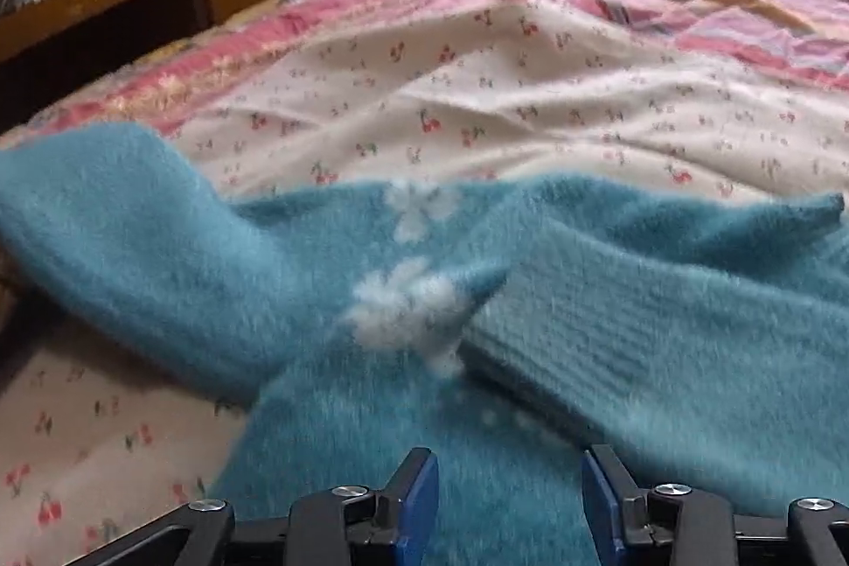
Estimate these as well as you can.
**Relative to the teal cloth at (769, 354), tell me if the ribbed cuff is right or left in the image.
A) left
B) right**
A)

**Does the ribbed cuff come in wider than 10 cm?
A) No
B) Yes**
A)

